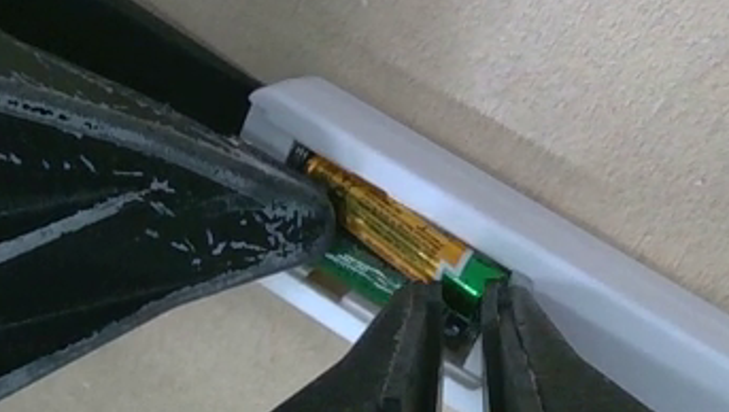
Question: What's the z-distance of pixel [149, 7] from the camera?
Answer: It's roughly 197 millimetres from the lens.

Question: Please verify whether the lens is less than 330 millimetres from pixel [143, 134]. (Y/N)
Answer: Y

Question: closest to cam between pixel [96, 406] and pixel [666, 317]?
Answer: Pixel [666, 317] is nearer.

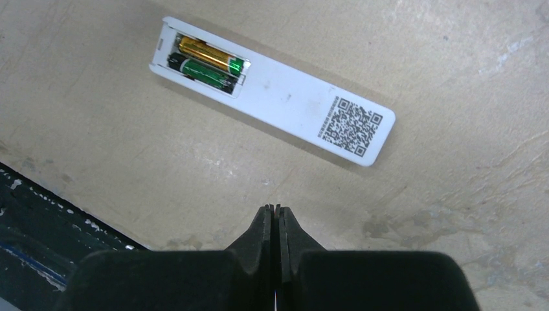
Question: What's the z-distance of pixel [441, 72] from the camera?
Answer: It's roughly 164 millimetres from the lens.

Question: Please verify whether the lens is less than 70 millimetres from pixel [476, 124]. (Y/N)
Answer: N

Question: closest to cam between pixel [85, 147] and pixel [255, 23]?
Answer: Pixel [255, 23] is nearer.

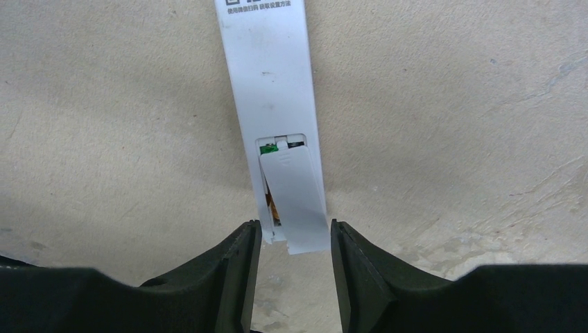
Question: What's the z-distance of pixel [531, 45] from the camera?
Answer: It's roughly 141 millimetres from the lens.

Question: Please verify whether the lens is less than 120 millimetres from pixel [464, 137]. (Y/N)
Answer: N

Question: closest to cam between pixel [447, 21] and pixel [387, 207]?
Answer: Pixel [447, 21] is nearer.

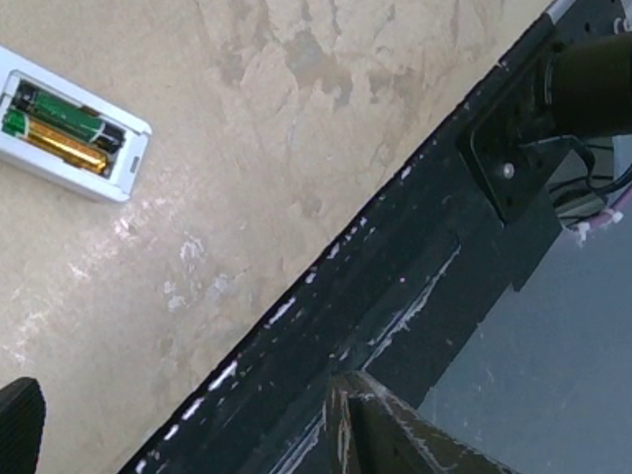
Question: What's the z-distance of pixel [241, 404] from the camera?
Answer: It's roughly 339 millimetres from the lens.

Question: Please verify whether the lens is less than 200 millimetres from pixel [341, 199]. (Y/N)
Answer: N

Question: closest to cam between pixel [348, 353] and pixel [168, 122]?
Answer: Pixel [168, 122] is nearer.

